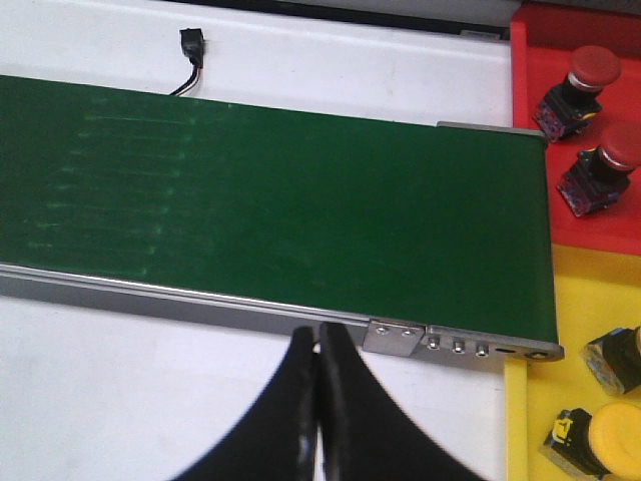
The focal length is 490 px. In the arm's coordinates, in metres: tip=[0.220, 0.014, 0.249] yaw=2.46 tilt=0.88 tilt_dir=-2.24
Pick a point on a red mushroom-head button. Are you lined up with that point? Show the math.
Red mushroom-head button: pixel (595, 65)
Where the gripper would land if lowered straight down: (335, 446)
Offset right in the picture ≈ 0.202 m
Offset up in the picture ≈ 0.255 m
Picture right, in the arm's axes = (cos(yaw), sin(yaw)) = (cos(2.46), sin(2.46)) = (-0.777, 0.630)
Picture up, in the arm's axes = (-sin(yaw), cos(yaw)) = (-0.630, -0.777)
Move = offset right × picture right + offset up × picture up = 0.202 × (-0.777, 0.630) + 0.255 × (-0.630, -0.777) = (-0.318, -0.071) m
New position = tip + move = (0.220, 0.014) + (-0.318, -0.071) = (-0.098, -0.057) m
Length of the move = √((-0.318)² + (-0.071)²) = 0.326 m
Lined up (within 0.02 m)? 0.326 ≥ 0.02, so no
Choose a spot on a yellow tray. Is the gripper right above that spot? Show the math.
Yellow tray: pixel (597, 283)
Where the gripper would land if lowered straight down: (335, 446)
Offset right in the picture ≈ 0.201 m
Offset up in the picture ≈ 0.116 m
Picture right, in the arm's axes = (cos(yaw), sin(yaw)) = (cos(2.46), sin(2.46)) = (-0.777, 0.630)
Picture up, in the arm's axes = (-sin(yaw), cos(yaw)) = (-0.630, -0.777)
Move = offset right × picture right + offset up × picture up = 0.201 × (-0.777, 0.630) + 0.116 × (-0.630, -0.777) = (-0.229, 0.036) m
New position = tip + move = (0.220, 0.014) + (-0.229, 0.036) = (-0.009, 0.050) m
Length of the move = √((-0.229)² + 0.036²) = 0.232 m
Lined up (within 0.02 m)? 0.232 ≥ 0.02, so no
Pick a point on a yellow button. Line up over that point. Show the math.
Yellow button: pixel (615, 425)
Where the gripper would land if lowered straight down: (335, 446)
Offset right in the picture ≈ 0.146 m
Offset up in the picture ≈ 0.007 m
Picture right, in the arm's axes = (cos(yaw), sin(yaw)) = (cos(2.46), sin(2.46)) = (-0.777, 0.630)
Picture up, in the arm's axes = (-sin(yaw), cos(yaw)) = (-0.630, -0.777)
Move = offset right × picture right + offset up × picture up = 0.146 × (-0.777, 0.630) + 0.007 × (-0.630, -0.777) = (-0.118, 0.087) m
New position = tip + move = (0.220, 0.014) + (-0.118, 0.087) = (0.102, 0.101) m
Length of the move = √((-0.118)² + 0.087²) = 0.147 m
Lined up to begin with (within 0.02 m)? 0.147 ≥ 0.02, so no
